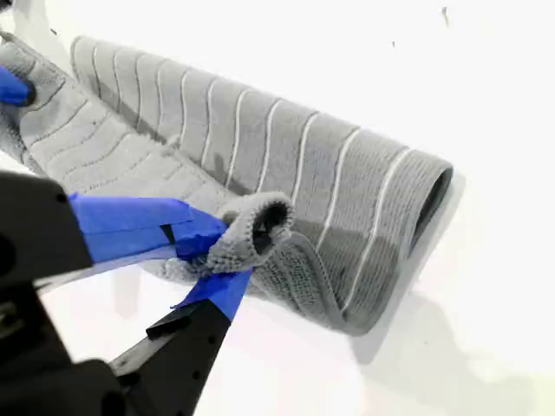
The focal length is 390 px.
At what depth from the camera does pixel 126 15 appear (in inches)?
12.37

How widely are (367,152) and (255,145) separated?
6.0cm

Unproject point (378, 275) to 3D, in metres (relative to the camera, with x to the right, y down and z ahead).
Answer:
(0.041, 0.028, 0.163)

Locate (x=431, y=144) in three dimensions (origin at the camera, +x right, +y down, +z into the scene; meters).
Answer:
(0.063, -0.026, 0.165)

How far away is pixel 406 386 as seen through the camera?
17.8 cm

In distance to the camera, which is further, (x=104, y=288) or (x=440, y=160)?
(x=104, y=288)

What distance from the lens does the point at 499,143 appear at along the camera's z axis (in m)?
0.147

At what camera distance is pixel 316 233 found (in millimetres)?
175

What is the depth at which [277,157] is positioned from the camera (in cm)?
18.7

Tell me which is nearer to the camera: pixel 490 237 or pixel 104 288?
pixel 490 237

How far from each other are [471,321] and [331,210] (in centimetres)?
7.3

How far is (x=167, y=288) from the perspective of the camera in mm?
292

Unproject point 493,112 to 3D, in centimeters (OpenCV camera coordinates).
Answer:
(8.0, -3.6, 14.8)

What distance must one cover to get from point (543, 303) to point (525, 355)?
0.070ft

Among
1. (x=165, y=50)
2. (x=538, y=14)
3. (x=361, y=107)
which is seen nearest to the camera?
(x=538, y=14)

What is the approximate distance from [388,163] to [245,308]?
0.432ft

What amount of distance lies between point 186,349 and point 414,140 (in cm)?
12.8

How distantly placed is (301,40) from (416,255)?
0.400 ft

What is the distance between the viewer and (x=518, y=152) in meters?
0.143

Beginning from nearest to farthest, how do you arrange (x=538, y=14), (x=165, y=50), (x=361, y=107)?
(x=538, y=14) < (x=361, y=107) < (x=165, y=50)

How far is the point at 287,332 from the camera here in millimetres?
220

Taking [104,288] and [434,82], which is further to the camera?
[104,288]

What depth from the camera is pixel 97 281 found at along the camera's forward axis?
1.177 ft
